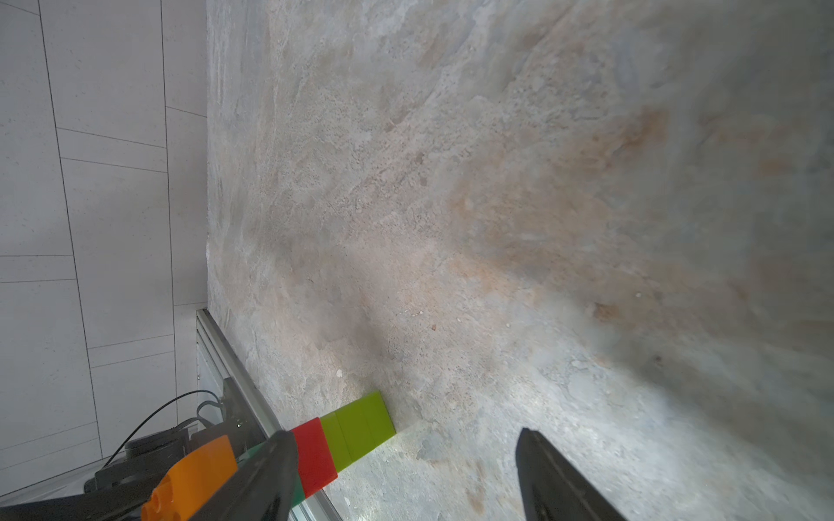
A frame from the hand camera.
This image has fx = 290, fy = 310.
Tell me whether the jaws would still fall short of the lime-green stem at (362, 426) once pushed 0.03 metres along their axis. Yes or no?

yes

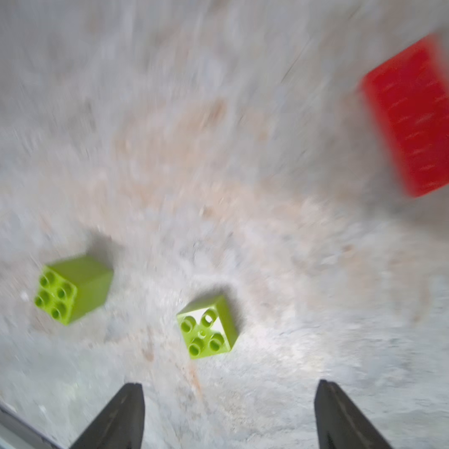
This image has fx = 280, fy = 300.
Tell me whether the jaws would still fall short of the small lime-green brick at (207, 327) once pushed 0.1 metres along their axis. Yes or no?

no

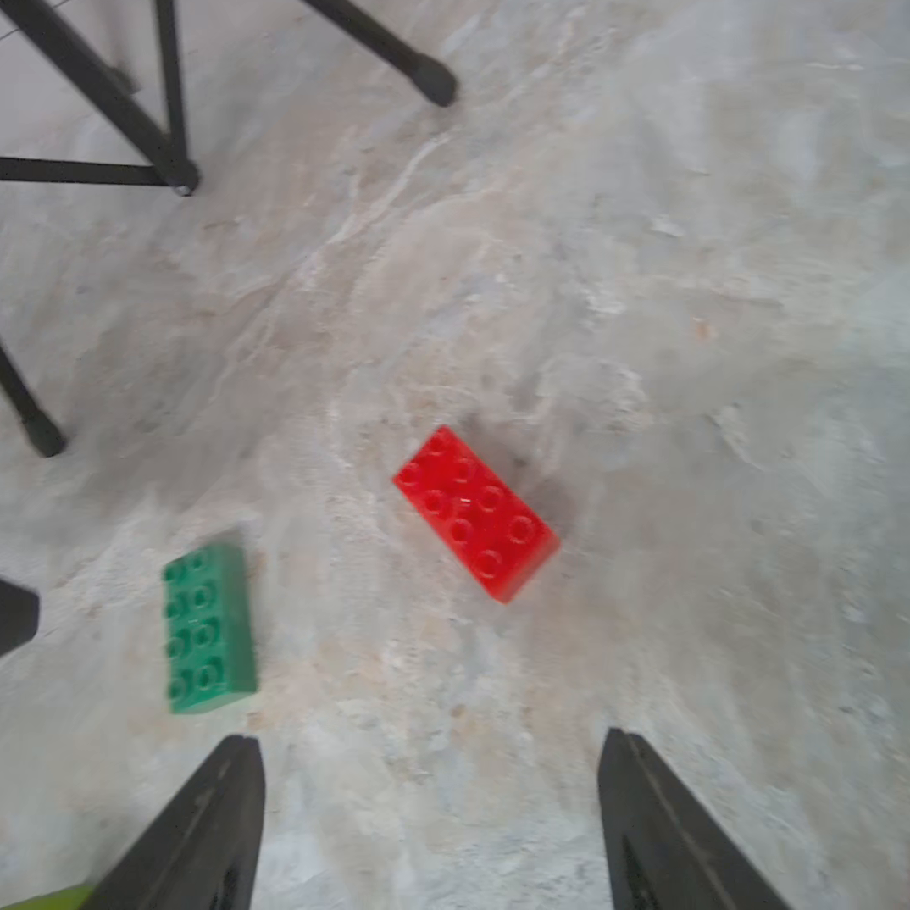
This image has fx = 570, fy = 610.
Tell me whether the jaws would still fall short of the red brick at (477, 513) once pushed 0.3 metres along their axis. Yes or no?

no

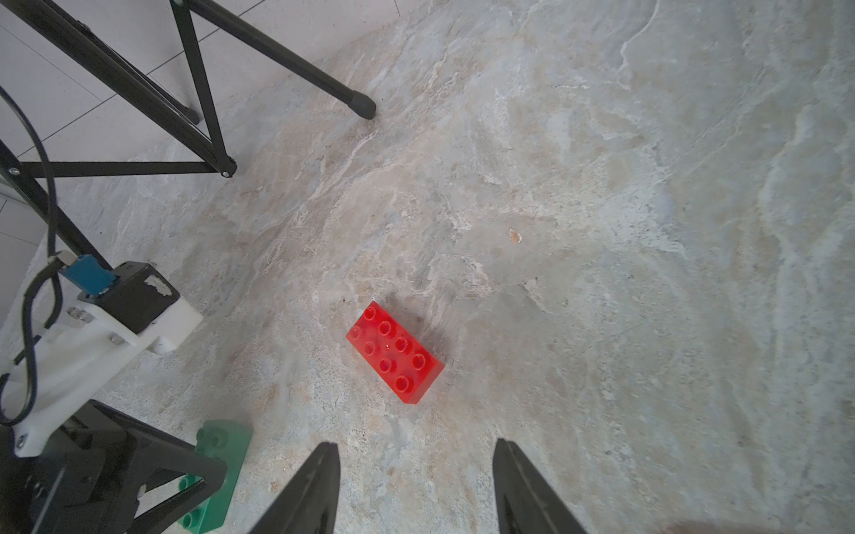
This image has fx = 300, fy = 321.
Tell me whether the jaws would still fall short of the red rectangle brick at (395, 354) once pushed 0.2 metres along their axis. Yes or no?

no

